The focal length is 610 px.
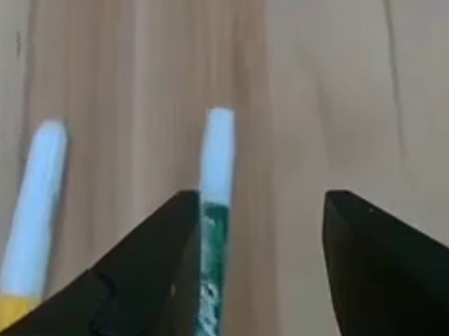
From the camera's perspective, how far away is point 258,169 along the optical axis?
191mm

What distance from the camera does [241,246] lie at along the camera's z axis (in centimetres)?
18.5

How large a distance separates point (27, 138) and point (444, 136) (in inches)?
5.28

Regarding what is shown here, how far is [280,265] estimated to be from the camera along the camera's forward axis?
186mm

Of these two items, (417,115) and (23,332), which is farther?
(417,115)

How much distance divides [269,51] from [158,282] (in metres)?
0.14

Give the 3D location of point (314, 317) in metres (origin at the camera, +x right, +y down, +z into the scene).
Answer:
(0.026, 0.044, 0.184)

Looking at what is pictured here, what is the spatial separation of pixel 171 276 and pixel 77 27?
0.459ft

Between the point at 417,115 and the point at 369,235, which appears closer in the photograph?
the point at 369,235

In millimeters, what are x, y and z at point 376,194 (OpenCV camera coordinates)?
(48, 8, 195)

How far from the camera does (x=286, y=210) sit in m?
0.19

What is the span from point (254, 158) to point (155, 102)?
1.42 inches

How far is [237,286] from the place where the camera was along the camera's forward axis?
0.18 metres

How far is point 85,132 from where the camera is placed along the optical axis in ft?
0.61

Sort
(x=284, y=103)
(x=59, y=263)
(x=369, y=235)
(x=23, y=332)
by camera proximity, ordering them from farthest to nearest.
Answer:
(x=284, y=103)
(x=59, y=263)
(x=369, y=235)
(x=23, y=332)

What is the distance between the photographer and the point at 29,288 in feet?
0.55

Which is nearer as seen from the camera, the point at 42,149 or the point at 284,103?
the point at 42,149

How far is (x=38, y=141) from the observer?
0.18 metres

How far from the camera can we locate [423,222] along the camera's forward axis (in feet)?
0.64

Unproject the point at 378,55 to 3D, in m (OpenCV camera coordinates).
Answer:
(0.053, -0.039, 0.206)

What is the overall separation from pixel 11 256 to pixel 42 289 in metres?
0.01

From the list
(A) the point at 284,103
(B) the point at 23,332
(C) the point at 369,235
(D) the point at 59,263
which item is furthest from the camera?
(A) the point at 284,103
